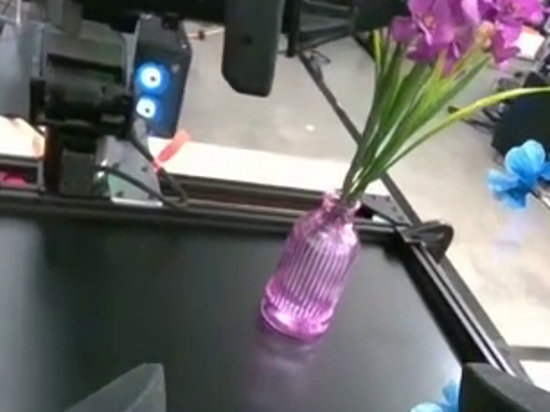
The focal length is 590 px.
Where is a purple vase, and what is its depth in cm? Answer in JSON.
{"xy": [311, 274], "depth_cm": 47.6}
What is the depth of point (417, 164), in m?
3.120
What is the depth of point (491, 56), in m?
0.363
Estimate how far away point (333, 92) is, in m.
3.485
